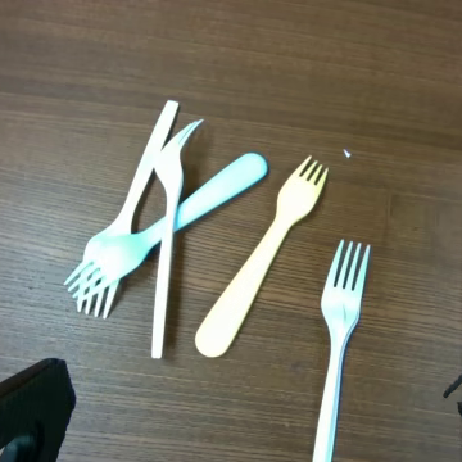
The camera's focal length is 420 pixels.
Q: Would the gripper still be short of the white fork at (343, 289) after advancing 0.3 m in the direction it points? Format: JSON
A: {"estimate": false}
Q: Would moving the gripper 0.06 m in its pointing direction leave it still before the cream handle at (217, 331)? Format: JSON
A: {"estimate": true}
Q: Relative to my gripper, is the cream handle at (217, 331) on the left or the right? Format: JSON
A: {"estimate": "left"}
Q: Gripper needs to go left or right to reach the white fork at (343, 289)? Format: JSON
A: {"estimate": "right"}
